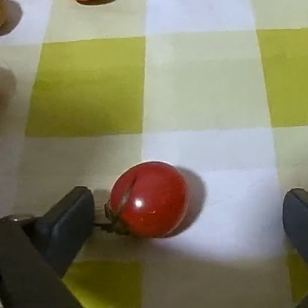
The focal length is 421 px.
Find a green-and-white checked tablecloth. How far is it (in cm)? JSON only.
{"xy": [297, 23], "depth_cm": 21.2}
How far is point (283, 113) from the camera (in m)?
0.185
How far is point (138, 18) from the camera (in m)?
0.219
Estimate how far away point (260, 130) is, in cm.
18.1
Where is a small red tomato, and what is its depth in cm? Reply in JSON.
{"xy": [150, 199], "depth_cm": 14.3}
